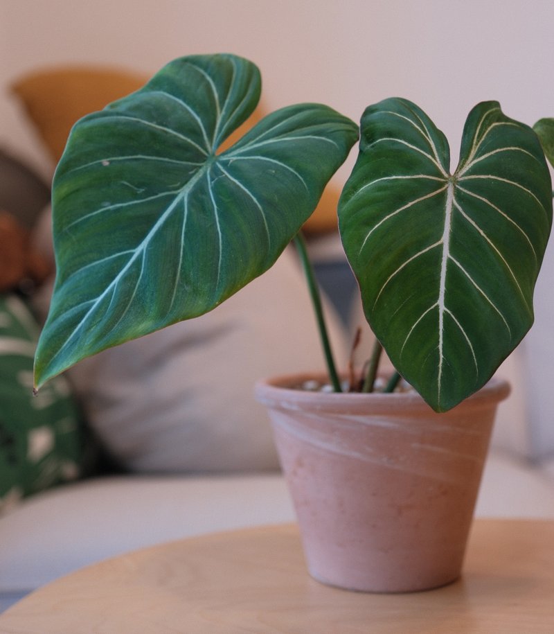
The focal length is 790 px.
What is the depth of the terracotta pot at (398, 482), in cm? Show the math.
Endpoints: (256, 390), (510, 390)
Actual span ≈ 18.6 cm
Span in pixels = 510 − 256 = 254 px
Distance = focal length × actual span / span in pixels = 790 × 18.6 / 254 = 57.9 cm
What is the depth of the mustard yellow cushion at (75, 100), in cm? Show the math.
Endpoints: (52, 161), (146, 75)
Actual span ≈ 23.7 cm
Span in pixels = √((146 − 52)² + (161 − 75)²) = 127 px
Distance = focal length × actual span / span in pixels = 790 × 23.7 / 127 = 147.4 cm
